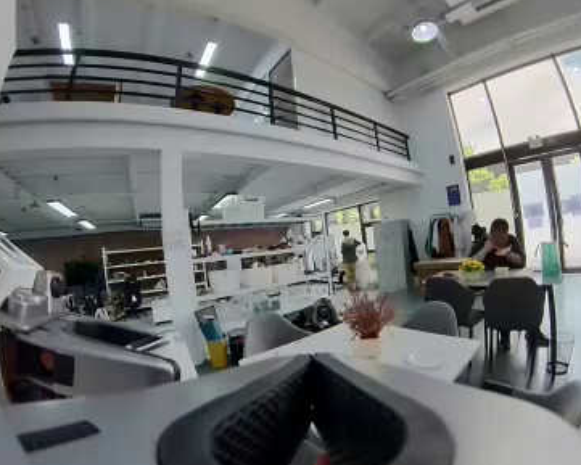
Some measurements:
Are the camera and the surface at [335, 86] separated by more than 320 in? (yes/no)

no

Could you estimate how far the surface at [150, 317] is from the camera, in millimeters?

5615

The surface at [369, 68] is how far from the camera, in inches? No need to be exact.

198

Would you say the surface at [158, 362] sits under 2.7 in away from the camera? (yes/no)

no

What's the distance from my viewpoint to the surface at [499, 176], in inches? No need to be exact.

156

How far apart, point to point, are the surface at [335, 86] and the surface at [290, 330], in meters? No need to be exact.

4.90

